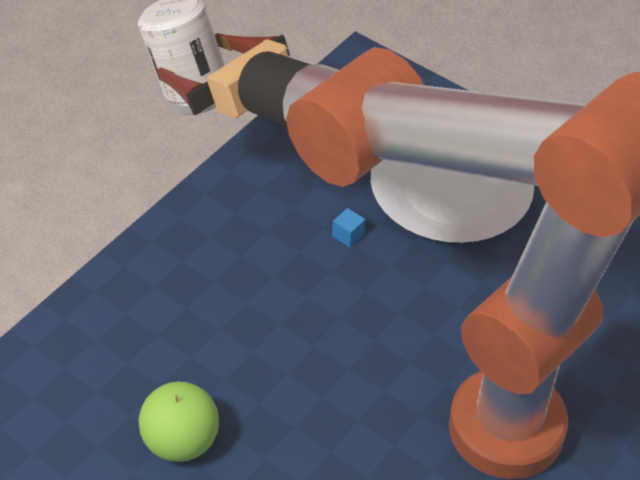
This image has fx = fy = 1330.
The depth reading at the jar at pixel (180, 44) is 4.6 feet.
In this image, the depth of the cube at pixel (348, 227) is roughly 5.1 feet.
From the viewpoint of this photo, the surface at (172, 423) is 4.3 feet away.
